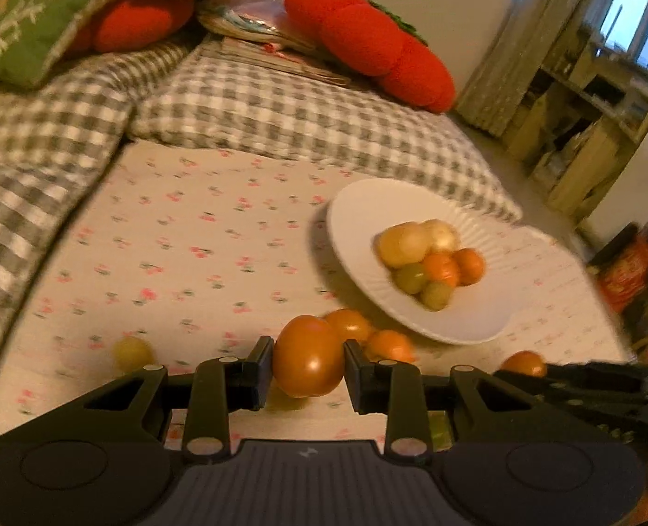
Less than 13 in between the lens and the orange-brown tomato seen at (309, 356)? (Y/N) Y.
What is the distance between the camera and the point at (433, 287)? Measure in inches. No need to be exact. 11
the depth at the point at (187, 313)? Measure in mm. 244
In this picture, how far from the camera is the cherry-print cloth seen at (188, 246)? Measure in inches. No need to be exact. 11
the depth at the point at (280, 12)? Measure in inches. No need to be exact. 20
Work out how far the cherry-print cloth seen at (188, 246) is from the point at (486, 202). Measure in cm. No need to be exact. 44
